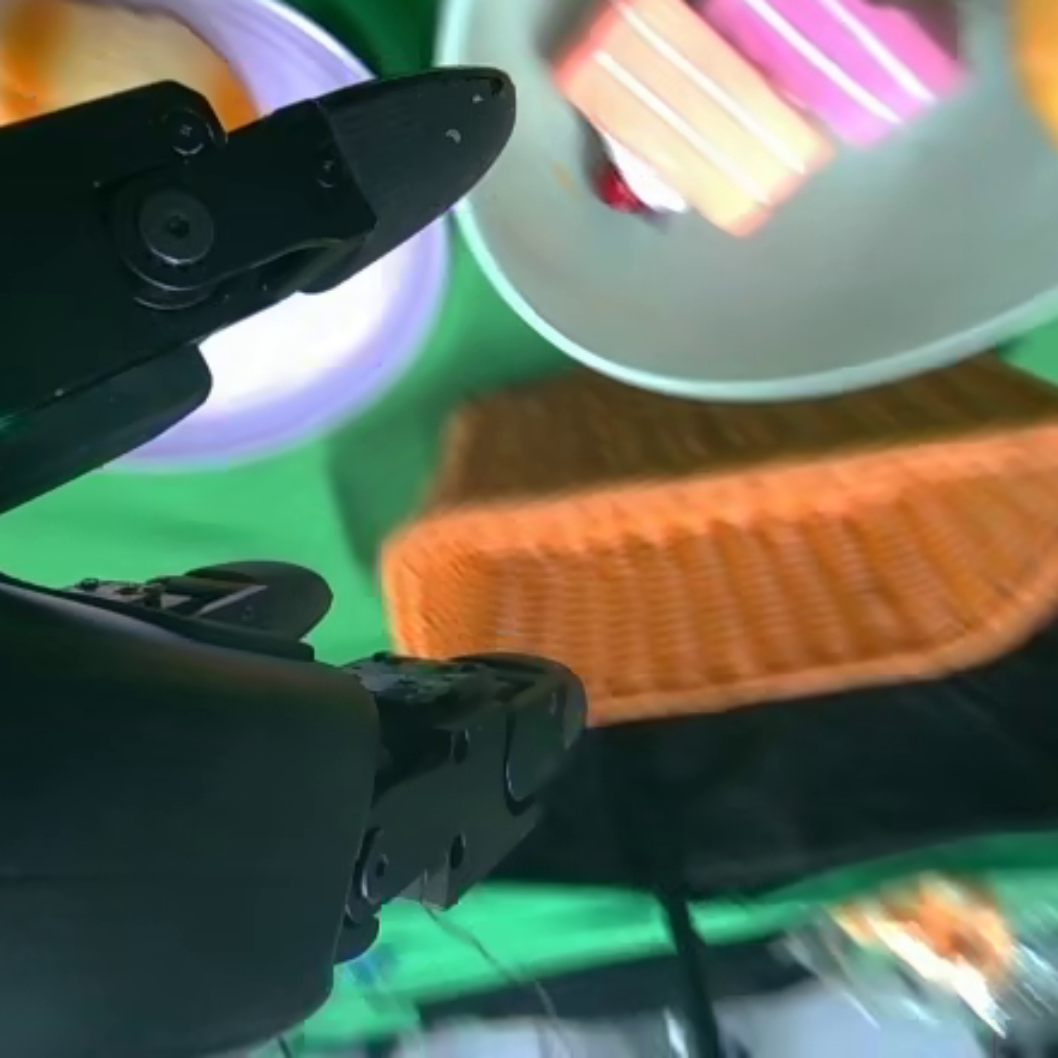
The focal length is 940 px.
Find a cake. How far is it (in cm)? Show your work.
Pixel: (651, 73)
Edge pixels: (596, 22), (781, 199)
Size in pixels = √((781 - 596)² + (199 - 22)²) = 256 px
Real size ≈ 6.8 cm
Distance from the camera = focal length × real size / size in pixels = 940 × 6.8 / 256 = 25.0 cm
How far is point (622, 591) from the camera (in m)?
0.48
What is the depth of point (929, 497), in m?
0.46
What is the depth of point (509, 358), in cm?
37.8
